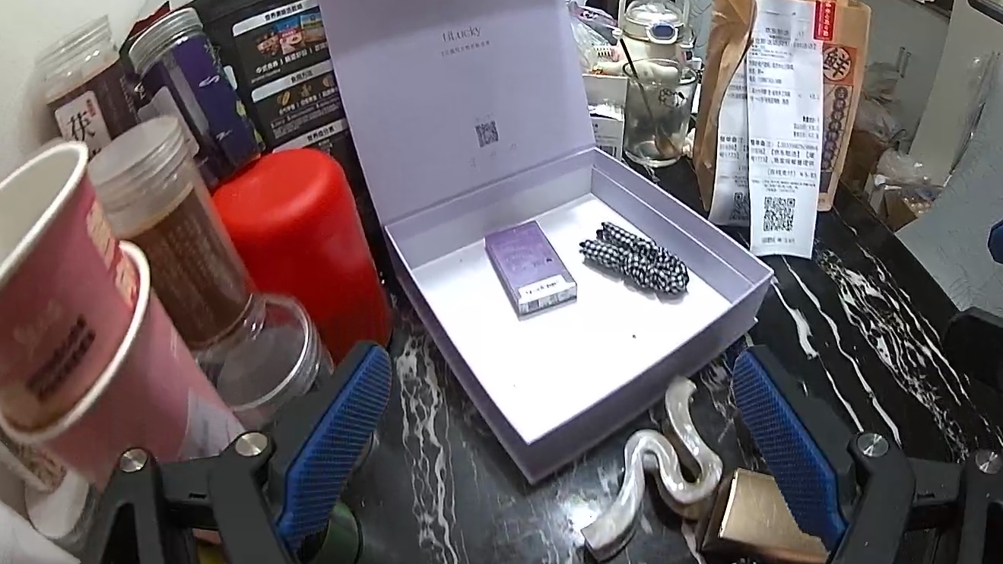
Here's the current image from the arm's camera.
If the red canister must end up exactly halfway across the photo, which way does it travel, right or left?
right
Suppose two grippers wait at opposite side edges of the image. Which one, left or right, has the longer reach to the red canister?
right
